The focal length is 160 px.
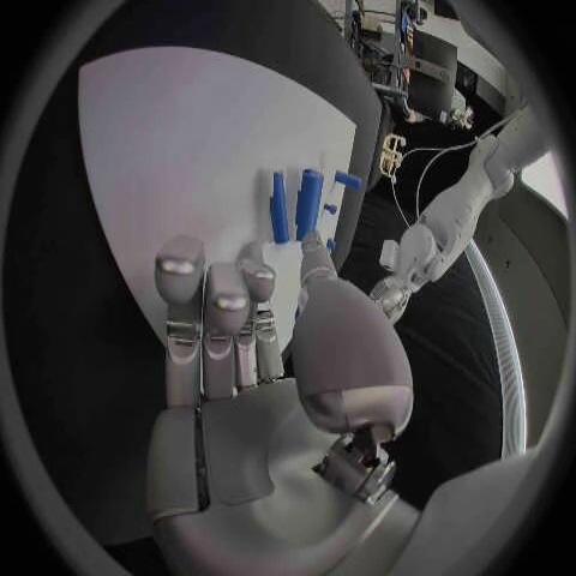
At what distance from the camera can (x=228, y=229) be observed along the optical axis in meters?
0.113

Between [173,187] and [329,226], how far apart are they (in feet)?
0.931

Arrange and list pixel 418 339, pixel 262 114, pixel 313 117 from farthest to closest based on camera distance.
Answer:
pixel 418 339 > pixel 313 117 > pixel 262 114

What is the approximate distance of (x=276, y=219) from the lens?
13.3cm

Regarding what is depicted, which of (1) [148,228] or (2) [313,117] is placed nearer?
(1) [148,228]

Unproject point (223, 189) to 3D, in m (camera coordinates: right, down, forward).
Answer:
(-0.039, -0.052, 0.095)

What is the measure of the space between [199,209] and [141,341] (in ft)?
0.271

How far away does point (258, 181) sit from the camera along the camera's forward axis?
0.383 feet

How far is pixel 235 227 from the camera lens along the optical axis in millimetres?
118

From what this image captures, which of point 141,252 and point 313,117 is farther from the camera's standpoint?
point 313,117

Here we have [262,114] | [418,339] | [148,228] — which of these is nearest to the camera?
[148,228]

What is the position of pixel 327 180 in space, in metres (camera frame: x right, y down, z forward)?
(0.064, -0.126, 0.213)

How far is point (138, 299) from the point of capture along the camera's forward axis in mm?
72

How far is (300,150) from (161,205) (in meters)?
0.133

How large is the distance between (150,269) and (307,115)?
17.1 cm

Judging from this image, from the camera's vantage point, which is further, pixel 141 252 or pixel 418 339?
pixel 418 339

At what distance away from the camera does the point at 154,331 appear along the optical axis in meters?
0.090

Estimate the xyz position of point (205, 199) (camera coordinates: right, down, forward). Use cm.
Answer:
(-4.8, -4.4, 8.8)

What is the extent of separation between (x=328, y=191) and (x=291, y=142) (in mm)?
124

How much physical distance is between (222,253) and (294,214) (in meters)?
0.096

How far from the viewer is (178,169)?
0.066 metres

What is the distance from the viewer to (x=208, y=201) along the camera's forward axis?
0.293ft

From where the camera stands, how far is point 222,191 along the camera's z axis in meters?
0.095
